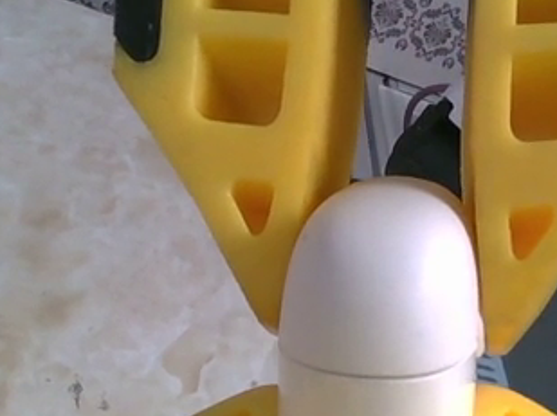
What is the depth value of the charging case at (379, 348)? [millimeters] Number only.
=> 68
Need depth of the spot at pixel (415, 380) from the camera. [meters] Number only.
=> 0.068
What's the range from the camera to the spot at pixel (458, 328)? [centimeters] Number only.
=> 7.0
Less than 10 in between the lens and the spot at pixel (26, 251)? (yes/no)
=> No.
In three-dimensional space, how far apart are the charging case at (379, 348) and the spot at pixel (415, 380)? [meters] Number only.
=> 0.005
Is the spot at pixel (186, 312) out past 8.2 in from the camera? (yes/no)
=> Yes.
